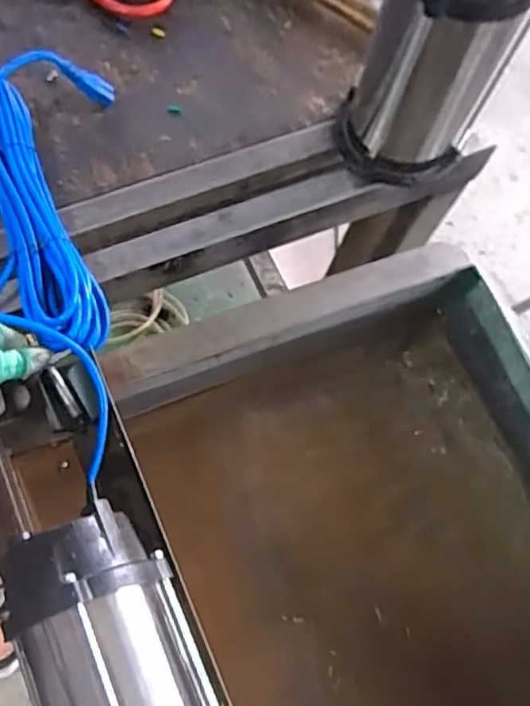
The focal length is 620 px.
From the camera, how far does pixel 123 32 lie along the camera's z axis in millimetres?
825

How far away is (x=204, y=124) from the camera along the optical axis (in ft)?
2.53

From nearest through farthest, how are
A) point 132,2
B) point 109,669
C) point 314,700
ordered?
point 109,669, point 314,700, point 132,2

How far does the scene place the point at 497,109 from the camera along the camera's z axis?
193.3cm

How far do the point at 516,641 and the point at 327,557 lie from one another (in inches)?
9.52

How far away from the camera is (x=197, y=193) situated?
73.9cm

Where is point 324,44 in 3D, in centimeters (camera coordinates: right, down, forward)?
(5.7, -34.8, 85.5)

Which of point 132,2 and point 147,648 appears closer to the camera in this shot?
point 147,648

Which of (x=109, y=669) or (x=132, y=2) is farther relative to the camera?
(x=132, y=2)

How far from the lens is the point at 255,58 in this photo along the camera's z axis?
32.89 inches

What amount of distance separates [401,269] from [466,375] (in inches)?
6.47

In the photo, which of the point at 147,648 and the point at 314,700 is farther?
the point at 314,700

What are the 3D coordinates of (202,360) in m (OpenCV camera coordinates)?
(-0.069, 0.015, 0.653)

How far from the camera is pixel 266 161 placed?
0.77 meters

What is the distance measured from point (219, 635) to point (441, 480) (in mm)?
346

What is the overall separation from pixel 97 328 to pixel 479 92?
42.9cm

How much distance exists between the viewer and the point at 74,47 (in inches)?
31.40

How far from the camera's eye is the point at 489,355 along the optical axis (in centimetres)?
77.7

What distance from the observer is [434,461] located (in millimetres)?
812

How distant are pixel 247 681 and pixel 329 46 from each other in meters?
0.78

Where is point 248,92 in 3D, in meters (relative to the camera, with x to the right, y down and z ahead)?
(-0.030, -0.287, 0.807)

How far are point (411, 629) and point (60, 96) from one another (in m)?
0.77

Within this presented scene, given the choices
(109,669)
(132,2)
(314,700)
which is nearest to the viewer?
(109,669)
